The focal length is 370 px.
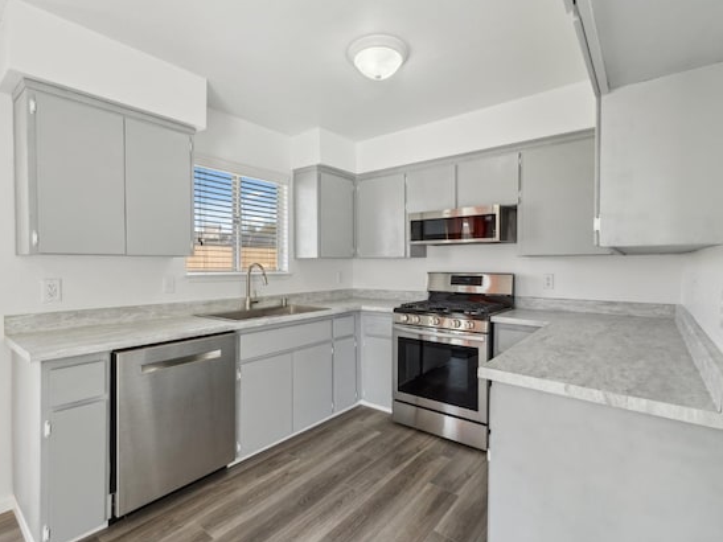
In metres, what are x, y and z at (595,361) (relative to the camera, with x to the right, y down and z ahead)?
(0.88, 0.34, 1.36)

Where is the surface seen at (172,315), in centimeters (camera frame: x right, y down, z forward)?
(-136, 32, 273)

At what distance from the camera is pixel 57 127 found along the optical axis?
197 centimetres

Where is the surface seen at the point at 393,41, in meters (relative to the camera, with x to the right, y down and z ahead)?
(0.18, -1.26, 2.02)

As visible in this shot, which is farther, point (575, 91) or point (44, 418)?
point (575, 91)

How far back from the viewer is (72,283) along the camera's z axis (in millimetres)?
2280

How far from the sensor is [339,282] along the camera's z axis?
160 inches

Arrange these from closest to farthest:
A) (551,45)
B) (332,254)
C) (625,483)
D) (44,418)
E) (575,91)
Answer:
(625,483) → (44,418) → (551,45) → (575,91) → (332,254)

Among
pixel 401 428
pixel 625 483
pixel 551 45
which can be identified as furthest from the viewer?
pixel 401 428

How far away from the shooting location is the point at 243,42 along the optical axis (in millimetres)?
2113

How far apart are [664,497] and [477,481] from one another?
1.44 meters

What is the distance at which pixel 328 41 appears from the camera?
208cm

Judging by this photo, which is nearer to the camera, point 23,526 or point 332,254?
point 23,526

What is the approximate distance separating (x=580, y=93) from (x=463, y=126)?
0.89 m

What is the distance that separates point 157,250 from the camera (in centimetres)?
238

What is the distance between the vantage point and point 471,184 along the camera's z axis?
3042 millimetres

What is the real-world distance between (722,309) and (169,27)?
9.02ft

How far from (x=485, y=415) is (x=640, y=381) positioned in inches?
63.9

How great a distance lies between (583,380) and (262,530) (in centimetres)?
171

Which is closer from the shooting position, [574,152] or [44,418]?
[44,418]

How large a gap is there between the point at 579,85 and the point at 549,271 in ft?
4.50

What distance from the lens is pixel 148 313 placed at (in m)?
2.61

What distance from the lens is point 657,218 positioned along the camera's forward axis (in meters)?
1.16
